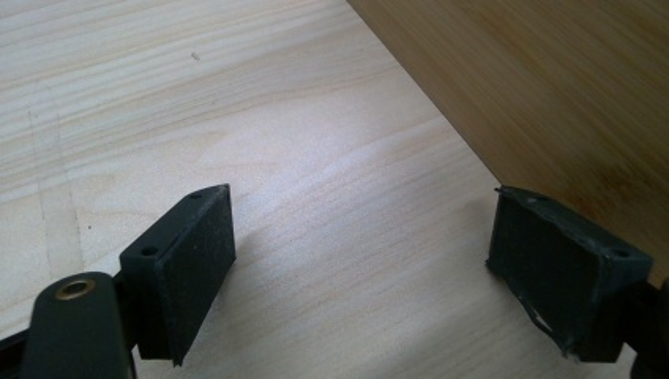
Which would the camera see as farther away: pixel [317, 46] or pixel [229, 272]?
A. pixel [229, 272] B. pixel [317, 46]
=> B
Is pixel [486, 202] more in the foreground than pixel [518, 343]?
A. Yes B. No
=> B
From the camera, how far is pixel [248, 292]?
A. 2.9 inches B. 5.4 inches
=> B
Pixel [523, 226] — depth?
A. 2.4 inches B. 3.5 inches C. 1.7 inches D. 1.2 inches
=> B
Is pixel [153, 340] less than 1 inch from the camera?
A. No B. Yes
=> A
